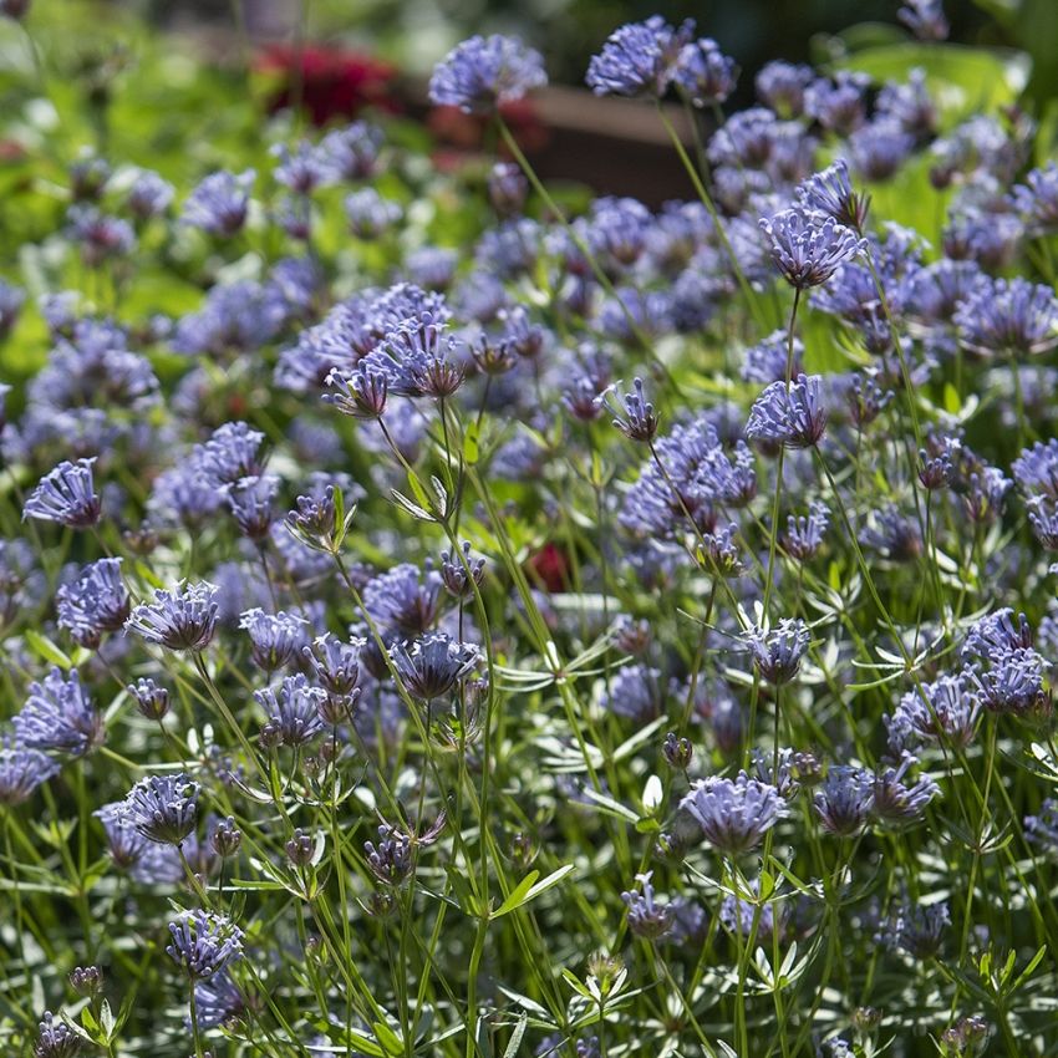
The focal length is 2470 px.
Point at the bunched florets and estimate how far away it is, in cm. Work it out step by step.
Pixel: (487, 74)
Edges: (430, 87), (543, 61)
Span in pixels = √((543 − 430)² + (87 − 61)²) = 116 px
True span ≈ 3.1 cm
Depth = focal length × true span / span in pixels = 2470 × 3.1 / 116 = 66.0 cm
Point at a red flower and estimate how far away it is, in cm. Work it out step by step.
Pixel: (327, 81)
Edges: (257, 67), (390, 90)
Span in pixels = √((390 − 257)² + (90 − 67)²) = 135 px
True span ≈ 5.9 cm
Depth = focal length × true span / span in pixels = 2470 × 5.9 / 135 = 107.9 cm
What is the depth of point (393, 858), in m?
0.548
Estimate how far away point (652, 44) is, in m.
0.629
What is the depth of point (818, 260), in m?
0.559
